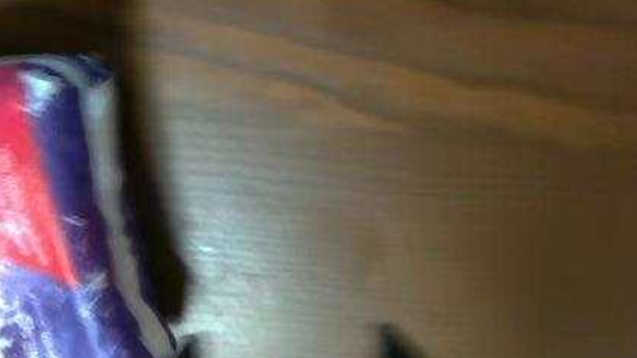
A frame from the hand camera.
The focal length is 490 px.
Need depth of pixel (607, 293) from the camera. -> 0.231 metres
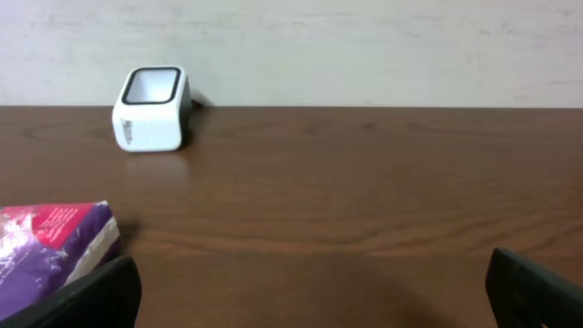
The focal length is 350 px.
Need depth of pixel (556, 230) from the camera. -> 0.325 metres
